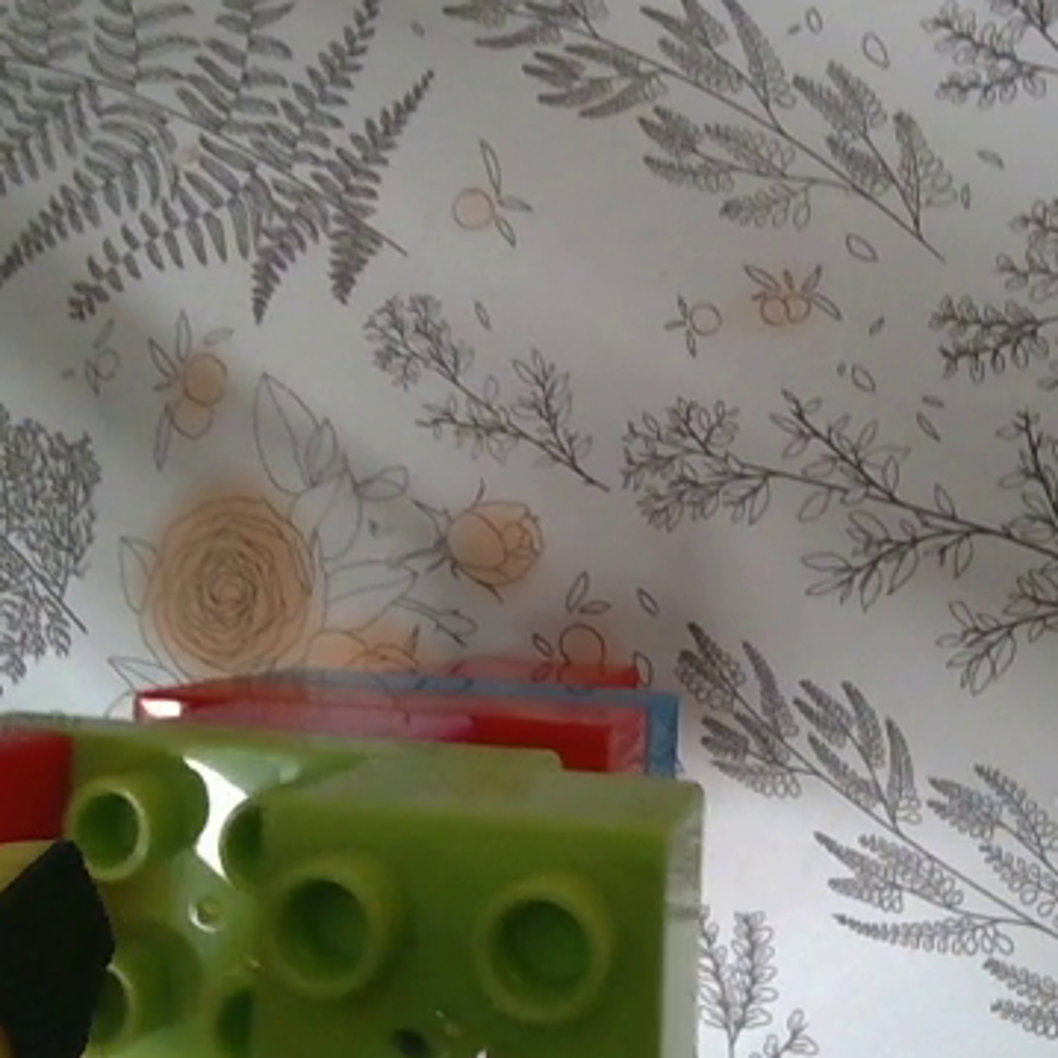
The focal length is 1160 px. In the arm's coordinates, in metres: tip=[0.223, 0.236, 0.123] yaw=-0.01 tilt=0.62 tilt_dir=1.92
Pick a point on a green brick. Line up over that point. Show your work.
Green brick: pixel (478, 926)
Going straight down, the gripper lands at: (662, 891)
Offset right in the picture: about -0.010 m
Offset up in the picture: about 0.001 m
Picture right, in the arm's axes = (cos(yaw), sin(yaw)) = (cos(-0.01), sin(-0.01)) = (1.000, -0.010)
Picture up, in the arm's axes = (-sin(yaw), cos(yaw)) = (0.010, 1.000)
Move = offset right * picture right + offset up * picture up = -0.010 * (1.000, -0.010) + 0.001 * (0.010, 1.000) = (-0.010, 0.001) m
Goal = tip + move = (0.223, 0.236) + (-0.010, 0.001) = (0.213, 0.237) m
Distance to move = sqrt((-0.010)^2 + 0.001^2) = 0.010 m
Lined up before the move (within 0.02 m)? 0.010 < 0.02, so yes
